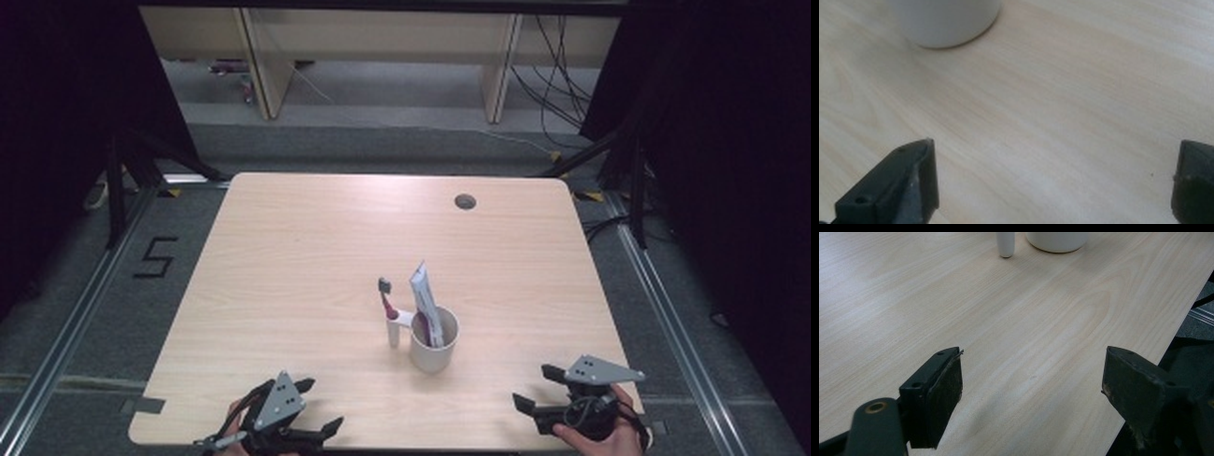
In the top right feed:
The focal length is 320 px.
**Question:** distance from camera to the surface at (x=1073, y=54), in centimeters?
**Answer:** 19.1 centimeters

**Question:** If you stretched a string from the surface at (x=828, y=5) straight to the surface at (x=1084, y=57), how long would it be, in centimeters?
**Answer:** 22.4 centimeters

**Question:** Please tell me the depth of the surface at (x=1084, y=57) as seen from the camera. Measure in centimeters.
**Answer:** 18.7 centimeters

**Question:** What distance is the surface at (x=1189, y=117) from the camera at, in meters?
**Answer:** 0.150 meters

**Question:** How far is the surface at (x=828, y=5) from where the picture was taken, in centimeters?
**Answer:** 27.9 centimeters

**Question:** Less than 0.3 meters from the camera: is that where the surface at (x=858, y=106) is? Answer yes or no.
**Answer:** Yes

